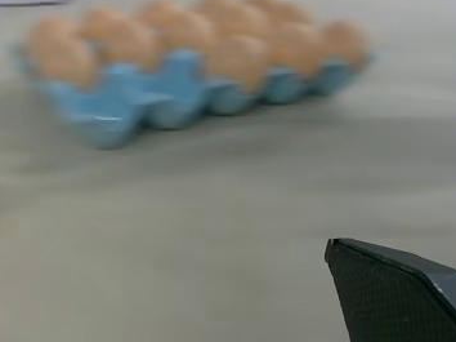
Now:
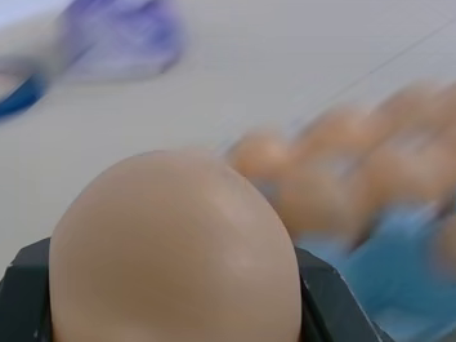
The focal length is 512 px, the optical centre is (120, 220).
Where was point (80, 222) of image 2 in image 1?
moved
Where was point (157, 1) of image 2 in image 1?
out of view
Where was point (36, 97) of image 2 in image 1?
out of view
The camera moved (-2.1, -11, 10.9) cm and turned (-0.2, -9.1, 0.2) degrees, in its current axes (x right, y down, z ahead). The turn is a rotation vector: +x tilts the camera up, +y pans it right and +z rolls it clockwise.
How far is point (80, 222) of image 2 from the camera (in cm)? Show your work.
Same point in image 1: it moved, so can't triangulate
Depth ≈ 7.4 cm
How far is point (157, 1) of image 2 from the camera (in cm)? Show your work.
Same point in image 1: out of view, so can't triangulate
Depth ≈ 44.4 cm
